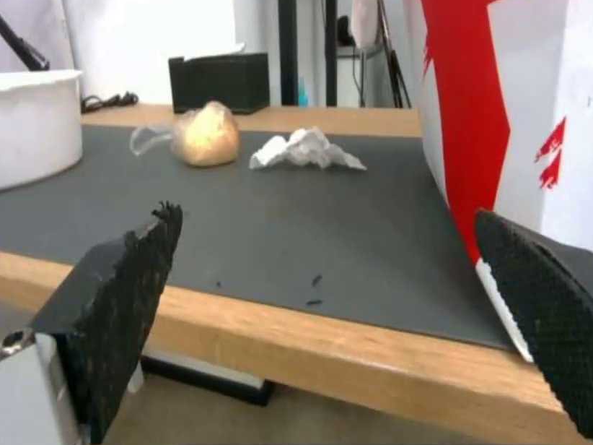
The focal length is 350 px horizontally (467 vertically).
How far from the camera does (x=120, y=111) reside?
0.92 meters

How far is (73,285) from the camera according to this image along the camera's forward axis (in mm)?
82

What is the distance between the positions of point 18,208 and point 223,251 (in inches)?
10.17

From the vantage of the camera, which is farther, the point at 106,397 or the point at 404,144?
the point at 404,144

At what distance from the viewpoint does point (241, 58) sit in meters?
0.77

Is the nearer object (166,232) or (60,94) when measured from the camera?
(166,232)

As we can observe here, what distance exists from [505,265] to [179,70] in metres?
0.84

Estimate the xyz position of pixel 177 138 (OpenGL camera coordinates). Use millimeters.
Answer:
(-158, 84, -466)

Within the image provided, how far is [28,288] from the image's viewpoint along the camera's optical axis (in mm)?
282

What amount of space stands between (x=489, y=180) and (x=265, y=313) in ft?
0.46

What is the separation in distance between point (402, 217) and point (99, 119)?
2.499 ft

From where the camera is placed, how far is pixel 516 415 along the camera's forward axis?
16.4 cm

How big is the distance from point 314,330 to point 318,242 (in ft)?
0.30

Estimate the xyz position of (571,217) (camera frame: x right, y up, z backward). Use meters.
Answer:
(0.126, 0.002, -0.158)

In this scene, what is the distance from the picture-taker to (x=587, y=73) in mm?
142

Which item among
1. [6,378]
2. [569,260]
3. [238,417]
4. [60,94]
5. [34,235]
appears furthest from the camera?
[238,417]

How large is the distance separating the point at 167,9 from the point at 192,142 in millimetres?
645

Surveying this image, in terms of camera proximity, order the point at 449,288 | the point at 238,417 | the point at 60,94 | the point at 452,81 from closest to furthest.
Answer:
1. the point at 452,81
2. the point at 449,288
3. the point at 60,94
4. the point at 238,417

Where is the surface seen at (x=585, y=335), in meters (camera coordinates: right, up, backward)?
(0.063, -0.019, -0.076)

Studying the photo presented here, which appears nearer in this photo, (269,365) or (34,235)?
(269,365)

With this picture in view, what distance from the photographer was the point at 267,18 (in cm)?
105.6

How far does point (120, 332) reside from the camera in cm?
8.7

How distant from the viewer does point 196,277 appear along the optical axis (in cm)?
25.9
